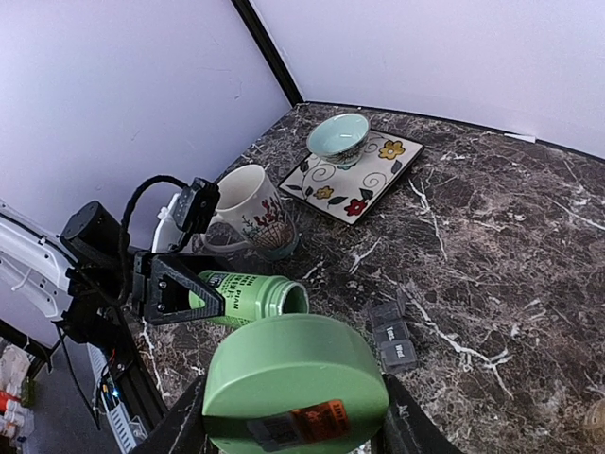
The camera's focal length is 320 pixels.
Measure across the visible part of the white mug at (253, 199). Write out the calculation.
Real size ≈ 12.6 cm
Opposite edges: (248, 247), (258, 165)
Size in the image = √((258 − 248)² + (247 − 165)²) = 83 px
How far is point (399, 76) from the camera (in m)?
0.593
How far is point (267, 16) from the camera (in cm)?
70.6
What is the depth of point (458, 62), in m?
0.469
